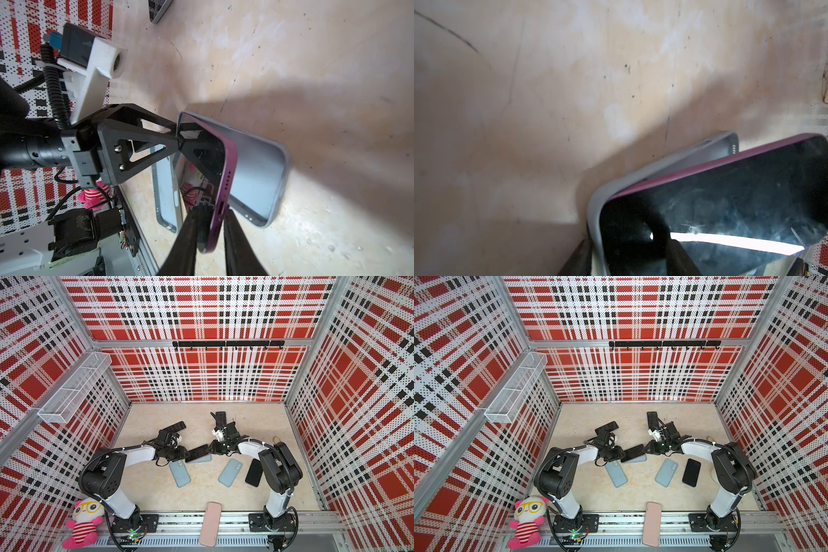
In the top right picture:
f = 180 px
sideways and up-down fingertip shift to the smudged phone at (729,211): right 59 millimeters / up 10 millimeters
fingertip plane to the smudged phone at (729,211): 15 millimeters
